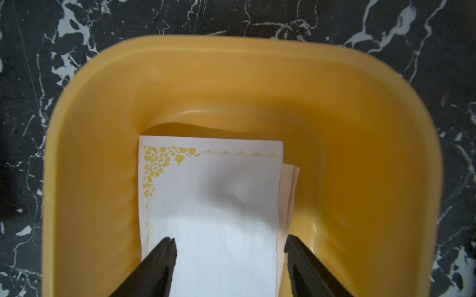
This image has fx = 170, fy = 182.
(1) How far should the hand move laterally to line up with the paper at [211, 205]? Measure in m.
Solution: left by 0.014 meters
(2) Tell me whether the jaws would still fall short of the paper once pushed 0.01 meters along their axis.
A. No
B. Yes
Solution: B
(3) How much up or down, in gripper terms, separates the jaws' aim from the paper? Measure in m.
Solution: up by 0.005 meters
